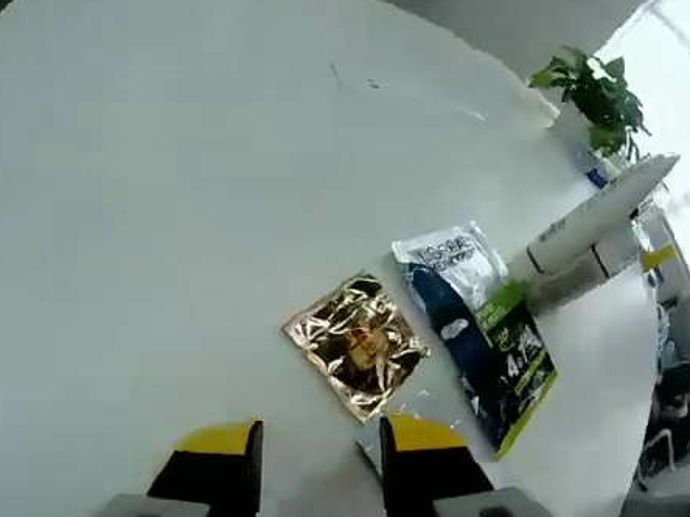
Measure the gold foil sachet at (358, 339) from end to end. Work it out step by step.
Real size ≈ 6.0 cm
Edges: (325, 298), (397, 386)
Apparent size = √((397 − 325)² + (386 − 298)²) = 114 px
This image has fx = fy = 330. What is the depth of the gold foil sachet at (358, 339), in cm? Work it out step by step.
Depth = focal length × real size / apparent size = 330 × 6.0 / 114 = 17.4 cm
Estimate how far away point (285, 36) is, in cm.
31.0
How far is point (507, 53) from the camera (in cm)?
176.4
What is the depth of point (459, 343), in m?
0.185
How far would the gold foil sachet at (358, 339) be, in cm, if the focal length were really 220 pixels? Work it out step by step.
Depth = focal length × real size / apparent size = 220 × 6.0 / 114 = 11.6 cm
